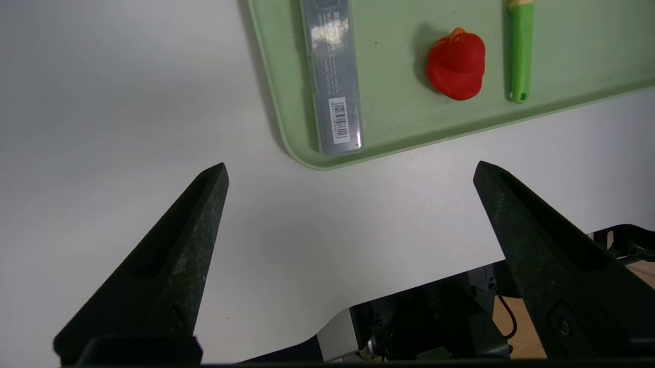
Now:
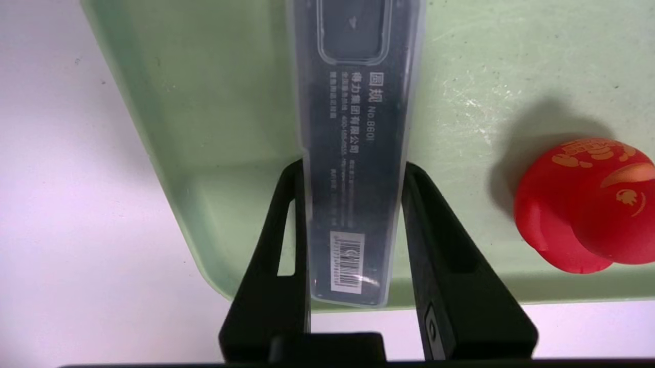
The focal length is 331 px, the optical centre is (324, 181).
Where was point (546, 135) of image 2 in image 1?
[430, 42]
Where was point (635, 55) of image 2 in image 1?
[449, 1]
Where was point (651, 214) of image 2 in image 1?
[470, 42]
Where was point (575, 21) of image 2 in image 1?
out of view
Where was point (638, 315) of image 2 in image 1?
[523, 153]
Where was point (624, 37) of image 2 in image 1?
out of view
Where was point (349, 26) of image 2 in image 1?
out of view
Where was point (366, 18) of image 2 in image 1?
out of view
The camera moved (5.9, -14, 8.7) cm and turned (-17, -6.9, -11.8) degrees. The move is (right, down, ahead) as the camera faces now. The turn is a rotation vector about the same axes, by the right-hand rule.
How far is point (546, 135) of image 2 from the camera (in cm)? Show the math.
Match in image 1: (430, 42)
Lens distortion: small
Without the rotation = (430, 42) rotated by (17, 6.9, 11.8) degrees = (547, -69)
Shift in y = -69 − 135 = -204 px
Pixels from centre = -69 − 181 = -250 px
Depth = (focal length × move down − pixels from centre × move ahead) / shift = (331 × (-14) − (-250) × 8.7) / (-204) = (-4634 − (-2175)) / (-204) = -2459 / (-204) = 12.1 cm
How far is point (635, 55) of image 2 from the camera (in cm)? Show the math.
Match in image 1: (449, 1)
Lens distortion: small
Without the rotation = (449, 1) rotated by (17, 6.9, 11.8) degrees = (594, -129)
Shift in y = -129 − 55 = -184 px
Pixels from centre = -129 − 181 = -310 px
Depth = (focal length × move down − pixels from centre × move ahead) / shift = (331 × (-14) − (-310) × 8.7) / (-184) = (-4634 − (-2697)) / (-184) = -1937 / (-184) = 10.5 cm
